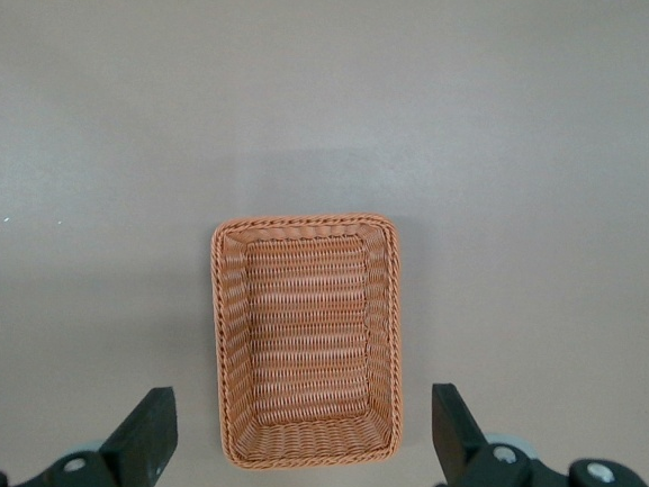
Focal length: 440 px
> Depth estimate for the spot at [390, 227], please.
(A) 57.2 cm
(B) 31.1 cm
A
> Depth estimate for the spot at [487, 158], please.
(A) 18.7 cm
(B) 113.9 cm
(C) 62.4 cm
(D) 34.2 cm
C
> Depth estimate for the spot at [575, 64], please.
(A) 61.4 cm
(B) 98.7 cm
A
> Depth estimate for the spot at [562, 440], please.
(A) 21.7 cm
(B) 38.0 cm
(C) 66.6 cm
C
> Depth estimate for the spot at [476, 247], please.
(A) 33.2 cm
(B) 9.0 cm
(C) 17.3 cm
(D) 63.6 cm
D
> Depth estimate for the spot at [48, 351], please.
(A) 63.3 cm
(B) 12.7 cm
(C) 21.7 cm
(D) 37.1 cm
A
